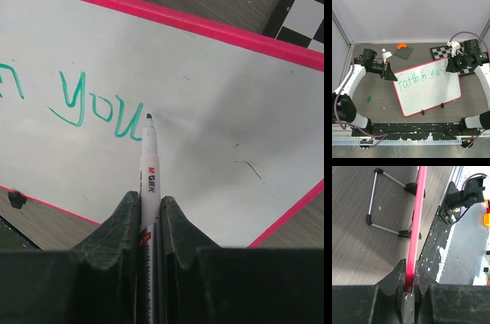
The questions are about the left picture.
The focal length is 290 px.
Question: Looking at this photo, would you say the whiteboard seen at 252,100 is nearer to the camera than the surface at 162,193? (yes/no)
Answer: Yes.

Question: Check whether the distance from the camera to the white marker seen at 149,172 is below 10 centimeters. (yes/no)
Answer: No.

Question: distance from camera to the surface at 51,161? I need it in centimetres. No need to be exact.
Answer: 28 centimeters.

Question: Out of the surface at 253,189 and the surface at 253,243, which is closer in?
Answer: The surface at 253,189.

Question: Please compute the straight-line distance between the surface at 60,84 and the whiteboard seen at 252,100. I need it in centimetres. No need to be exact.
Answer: 13 centimeters.

